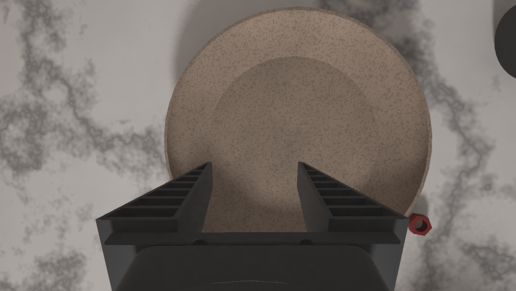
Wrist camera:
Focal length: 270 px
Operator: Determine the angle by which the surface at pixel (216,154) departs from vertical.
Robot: 90 deg
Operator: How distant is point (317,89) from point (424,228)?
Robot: 151 mm
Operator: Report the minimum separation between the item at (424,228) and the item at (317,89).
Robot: 23 mm
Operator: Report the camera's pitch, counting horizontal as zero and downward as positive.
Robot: 83 deg
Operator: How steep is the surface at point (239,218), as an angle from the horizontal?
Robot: 25 deg
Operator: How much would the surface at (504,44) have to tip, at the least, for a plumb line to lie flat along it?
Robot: 0 deg
